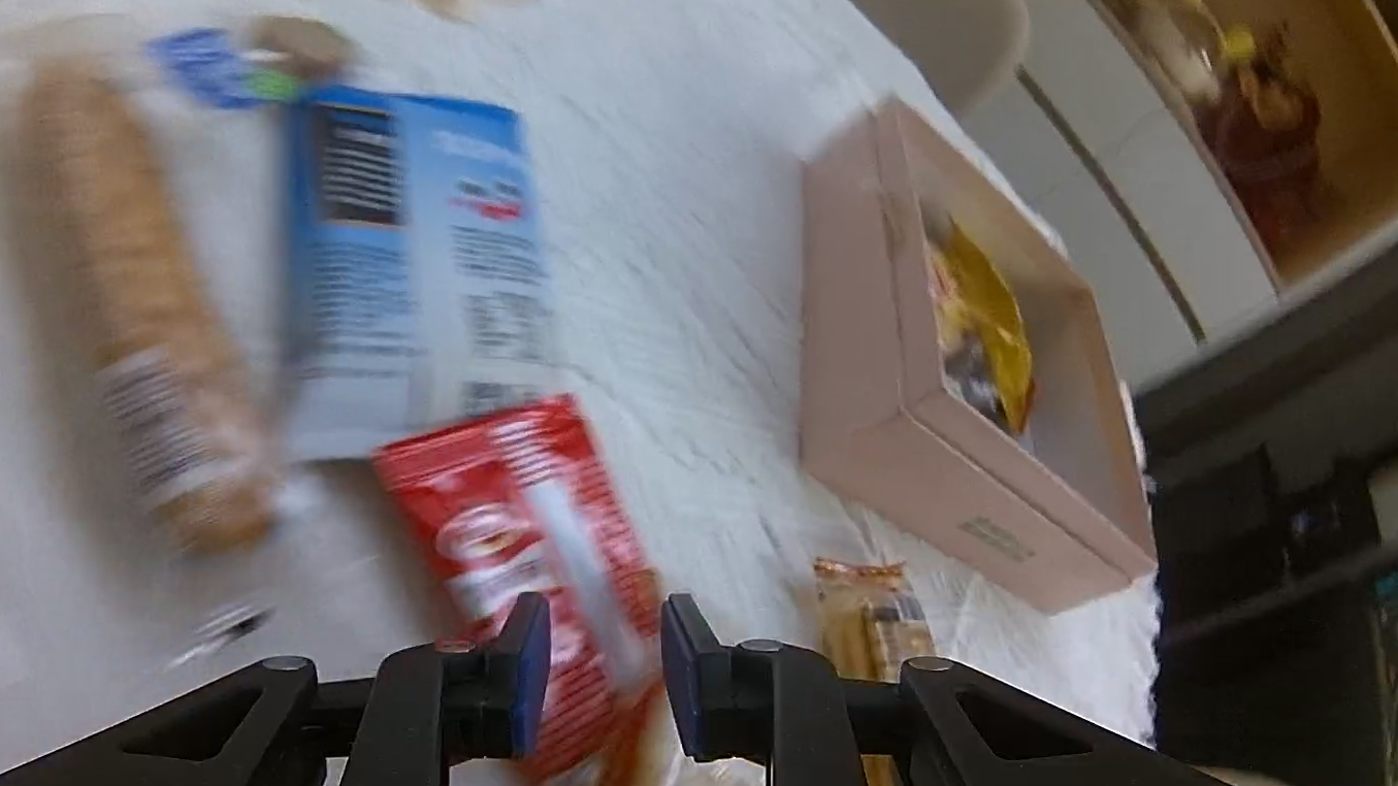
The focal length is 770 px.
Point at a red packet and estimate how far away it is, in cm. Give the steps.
Position in the image: (510, 506)
Edge pixels: (470, 420), (626, 776)
Size in pixels = √((626 - 470)² + (776 - 420)²) = 389 px
Physical size ≈ 10.3 cm
Distance = focal length × physical size / size in pixels = 770 × 10.3 / 389 = 20.4 cm
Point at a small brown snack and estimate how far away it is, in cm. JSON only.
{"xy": [172, 371], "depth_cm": 15.1}
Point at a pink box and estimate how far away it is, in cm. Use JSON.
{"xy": [1049, 516], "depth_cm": 29.1}
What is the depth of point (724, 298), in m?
0.309
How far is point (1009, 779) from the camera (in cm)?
6.3
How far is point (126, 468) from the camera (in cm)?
16.2
